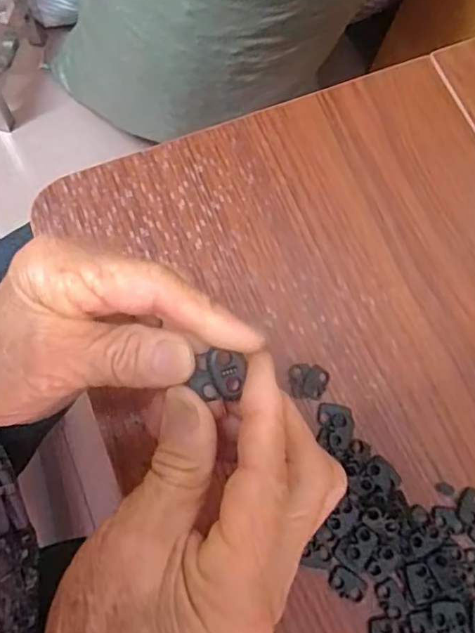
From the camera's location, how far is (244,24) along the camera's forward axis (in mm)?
535

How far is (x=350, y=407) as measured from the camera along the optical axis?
320mm

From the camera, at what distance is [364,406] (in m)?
0.322

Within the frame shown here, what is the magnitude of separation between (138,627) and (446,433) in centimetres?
20.6

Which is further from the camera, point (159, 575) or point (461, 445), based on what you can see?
point (461, 445)

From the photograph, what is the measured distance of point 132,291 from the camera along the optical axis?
0.651 feet

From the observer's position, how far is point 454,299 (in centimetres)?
34.7

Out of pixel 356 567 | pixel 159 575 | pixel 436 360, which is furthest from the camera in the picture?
pixel 436 360

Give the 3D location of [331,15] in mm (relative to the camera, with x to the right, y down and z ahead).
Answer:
(94, -313, 547)

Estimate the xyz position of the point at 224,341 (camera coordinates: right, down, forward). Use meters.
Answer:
(-0.006, 0.007, 0.209)

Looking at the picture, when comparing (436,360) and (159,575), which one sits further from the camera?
(436,360)

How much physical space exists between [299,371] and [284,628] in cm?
12.5

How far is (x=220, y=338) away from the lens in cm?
20.8

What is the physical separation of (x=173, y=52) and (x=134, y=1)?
0.066 meters

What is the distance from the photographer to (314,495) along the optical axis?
0.680 feet

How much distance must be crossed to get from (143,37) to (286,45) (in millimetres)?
164

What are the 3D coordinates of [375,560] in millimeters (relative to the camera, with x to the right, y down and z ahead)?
(67, 119, 301)

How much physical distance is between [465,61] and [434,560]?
314 millimetres

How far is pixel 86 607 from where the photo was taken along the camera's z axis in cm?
19.2

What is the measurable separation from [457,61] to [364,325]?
0.202 m

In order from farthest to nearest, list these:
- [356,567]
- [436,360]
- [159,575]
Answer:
1. [436,360]
2. [356,567]
3. [159,575]

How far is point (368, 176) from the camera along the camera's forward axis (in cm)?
35.7

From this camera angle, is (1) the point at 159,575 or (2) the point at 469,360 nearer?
(1) the point at 159,575
